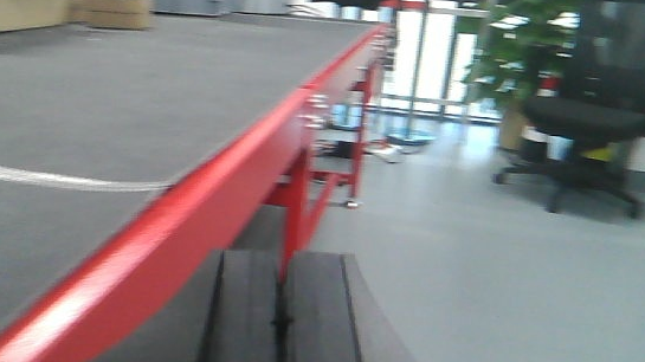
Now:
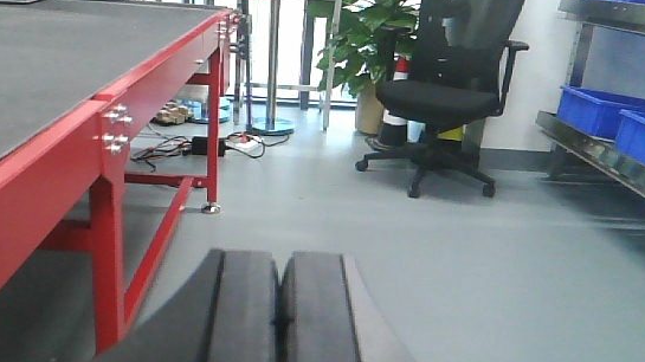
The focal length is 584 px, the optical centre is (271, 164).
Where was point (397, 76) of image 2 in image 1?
[543, 93]
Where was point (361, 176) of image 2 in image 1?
[497, 188]
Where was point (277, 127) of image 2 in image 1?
[415, 137]
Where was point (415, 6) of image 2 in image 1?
[567, 25]
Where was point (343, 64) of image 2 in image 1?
[486, 80]
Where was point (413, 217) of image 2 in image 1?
[549, 230]
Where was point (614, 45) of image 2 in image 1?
out of view
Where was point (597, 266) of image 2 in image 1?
out of view
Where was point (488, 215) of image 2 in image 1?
[633, 241]
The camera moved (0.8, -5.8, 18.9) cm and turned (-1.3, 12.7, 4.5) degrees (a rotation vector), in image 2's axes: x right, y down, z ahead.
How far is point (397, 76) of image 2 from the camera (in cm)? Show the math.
Match in image 1: (543, 93)
Lens distortion: small
With the camera's turn undone = (543, 93) rotated by (1.3, -12.7, -4.5) degrees = (392, 70)
Parallax in y = 70 - 76 = -6 px, too small to triangulate
Estimated depth ≈ 341.6 cm
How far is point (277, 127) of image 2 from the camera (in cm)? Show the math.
Match in image 1: (415, 137)
Lens distortion: small
With the camera's turn undone = (415, 137) rotated by (1.3, -12.7, -4.5) degrees = (280, 119)
Parallax in y = 119 - 127 = -8 px, too small to triangulate
Estimated depth ≈ 361.9 cm
